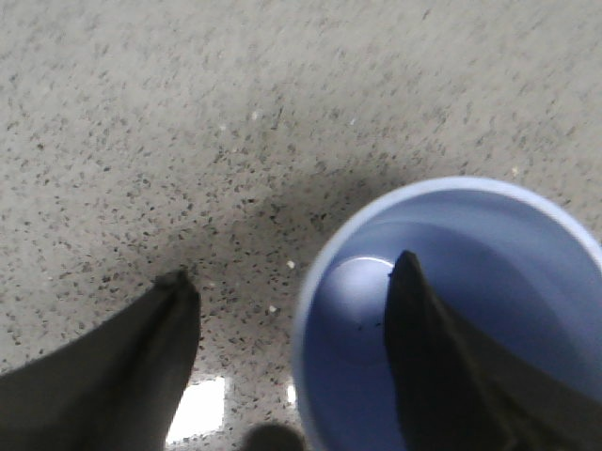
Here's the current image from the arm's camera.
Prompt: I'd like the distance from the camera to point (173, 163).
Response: 0.210 m.

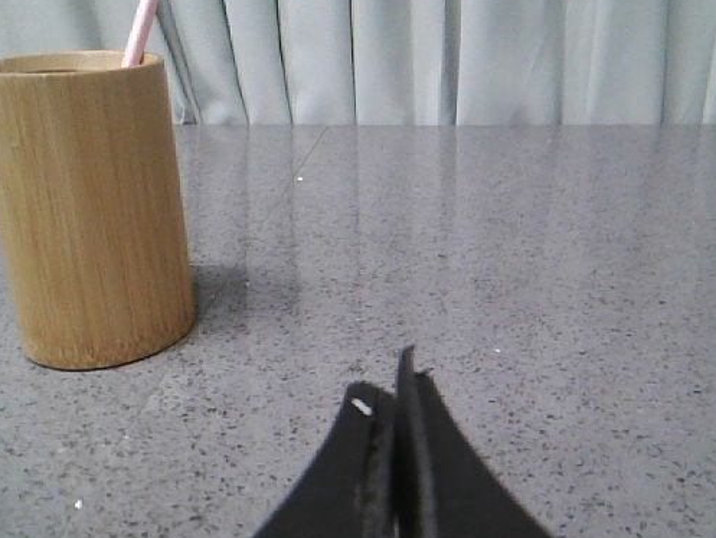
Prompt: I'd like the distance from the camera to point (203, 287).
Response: 0.403 m.

